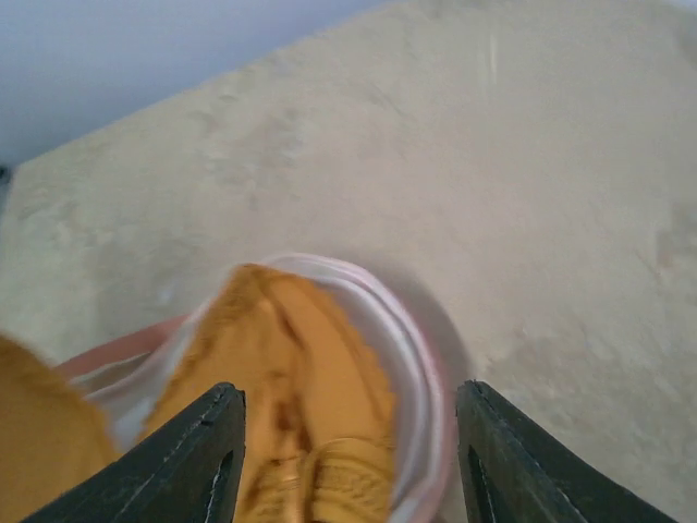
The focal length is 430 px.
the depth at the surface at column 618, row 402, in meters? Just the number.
0.209
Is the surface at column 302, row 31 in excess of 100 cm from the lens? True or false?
False
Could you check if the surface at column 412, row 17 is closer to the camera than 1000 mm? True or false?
True
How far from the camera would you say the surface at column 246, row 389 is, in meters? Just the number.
0.224
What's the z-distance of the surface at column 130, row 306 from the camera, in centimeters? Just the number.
33.1
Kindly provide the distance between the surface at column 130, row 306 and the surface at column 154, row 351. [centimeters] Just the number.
6.8
